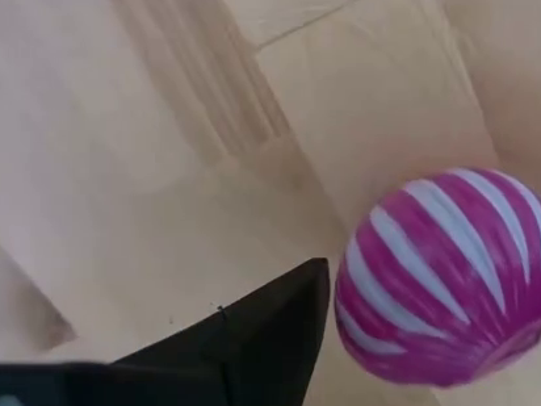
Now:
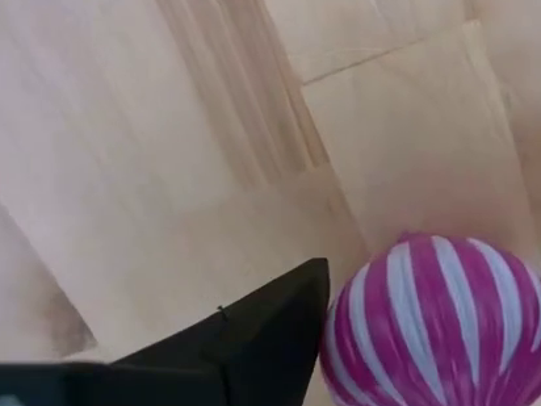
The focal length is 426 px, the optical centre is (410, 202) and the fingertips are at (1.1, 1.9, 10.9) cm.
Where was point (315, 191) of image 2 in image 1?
[279, 159]
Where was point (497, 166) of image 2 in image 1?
[459, 116]
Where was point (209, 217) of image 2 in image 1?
[175, 196]
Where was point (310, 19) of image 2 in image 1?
out of view
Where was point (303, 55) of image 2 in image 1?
[252, 19]
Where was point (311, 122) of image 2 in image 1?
[268, 89]
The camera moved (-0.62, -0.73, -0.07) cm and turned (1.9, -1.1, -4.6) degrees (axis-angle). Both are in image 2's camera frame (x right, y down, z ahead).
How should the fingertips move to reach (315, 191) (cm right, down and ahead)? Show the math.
Match in image 1: (279, 159)
Lens distortion: small
Without the rotation = (279, 159) rotated by (-1.9, 1.1, 4.6) degrees = (292, 163)
Shift in y = 163 − 191 = -28 px
Pixels from centre = 163 − 202 = -39 px
Depth = (focal length × move down − pixels from centre × move ahead) / shift = (426 × (-0.73) − (-39) × (-0.07)) / (-28) = (-310.98 − 2.73) / (-28) = -313.71 / (-28) = 11.2 cm
Right of the camera = (x − centre x) × depth / focal length = (315 − 410) × 11.2 / 426 = -2.5 cm
Down from the camera = (y − centre y) × depth / focal length = (191 − 202) × 11.2 / 426 = -0.3 cm
Offset = (right, down, depth) − fingertips = (-2.5, -0.3, 11.2) − (1.1, 1.9, 10.9) = (-3.6, -2.2, 0.3) cm
Between the fingers? no
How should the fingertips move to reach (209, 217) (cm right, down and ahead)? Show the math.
Match in image 1: (175, 196)
Lens distortion: small
Without the rotation = (175, 196) rotated by (-1.9, 1.1, 4.6) degrees = (186, 192)
Shift in y = 192 − 217 = -25 px
Pixels from centre = 192 − 202 = -10 px
Depth = (focal length × move down − pixels from centre × move ahead) / shift = (426 × (-0.73) − (-10) × (-0.07)) / (-25) = (-310.98 − 0.7) / (-25) = -311.68 / (-25) = 12.5 cm
Right of the camera = (x − centre x) × depth / focal length = (209 − 410) × 12.5 / 426 = -5.9 cm
Down from the camera = (y − centre y) × depth / focal length = (217 − 202) × 12.5 / 426 = 0.4 cm
Offset = (right, down, depth) − fingertips = (-5.9, 0.4, 12.5) − (1.1, 1.9, 10.9) = (-7.0, -1.5, 1.6) cm
Between the fingers? no
